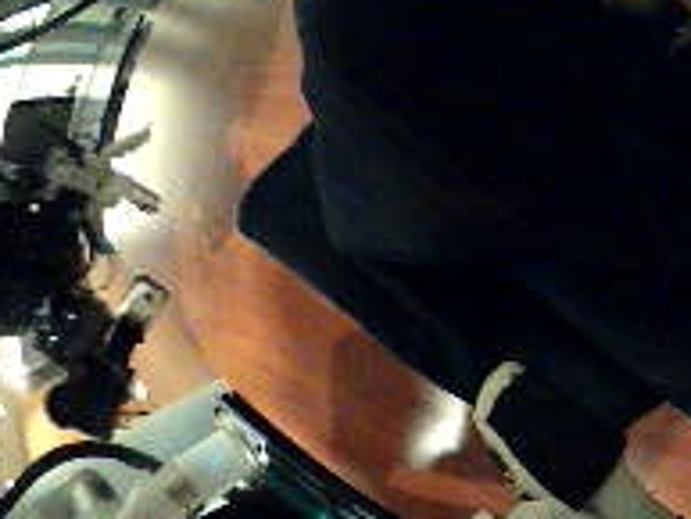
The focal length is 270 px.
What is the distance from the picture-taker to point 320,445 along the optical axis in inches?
8.99

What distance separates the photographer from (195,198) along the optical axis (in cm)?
28.8

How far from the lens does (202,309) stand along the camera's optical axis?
0.303 m

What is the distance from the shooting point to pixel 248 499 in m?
0.401

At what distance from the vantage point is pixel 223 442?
36.7 centimetres

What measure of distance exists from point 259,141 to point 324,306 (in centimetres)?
15.3

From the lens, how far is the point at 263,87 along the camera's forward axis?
0.730 ft

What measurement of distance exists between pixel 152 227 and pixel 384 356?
385mm

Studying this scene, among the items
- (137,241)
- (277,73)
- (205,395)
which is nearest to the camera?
(277,73)

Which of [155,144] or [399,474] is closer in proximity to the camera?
[399,474]

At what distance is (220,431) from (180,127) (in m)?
0.474

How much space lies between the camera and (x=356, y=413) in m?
0.201

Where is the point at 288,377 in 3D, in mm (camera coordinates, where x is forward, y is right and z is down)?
(237, -56, 110)

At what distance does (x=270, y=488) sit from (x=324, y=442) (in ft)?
1.027

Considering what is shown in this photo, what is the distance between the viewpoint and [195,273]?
0.302 meters

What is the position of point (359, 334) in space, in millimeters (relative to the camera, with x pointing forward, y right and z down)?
(193, 10, 55)

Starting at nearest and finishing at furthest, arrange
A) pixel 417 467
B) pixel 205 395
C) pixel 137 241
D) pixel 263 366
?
1. pixel 417 467
2. pixel 263 366
3. pixel 137 241
4. pixel 205 395

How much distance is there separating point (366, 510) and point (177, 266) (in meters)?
0.429

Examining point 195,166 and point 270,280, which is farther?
point 195,166

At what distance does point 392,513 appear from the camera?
0.898ft

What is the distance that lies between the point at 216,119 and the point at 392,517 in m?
0.547

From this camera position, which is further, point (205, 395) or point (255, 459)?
point (205, 395)

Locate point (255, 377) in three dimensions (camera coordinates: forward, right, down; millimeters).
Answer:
(264, -98, 122)
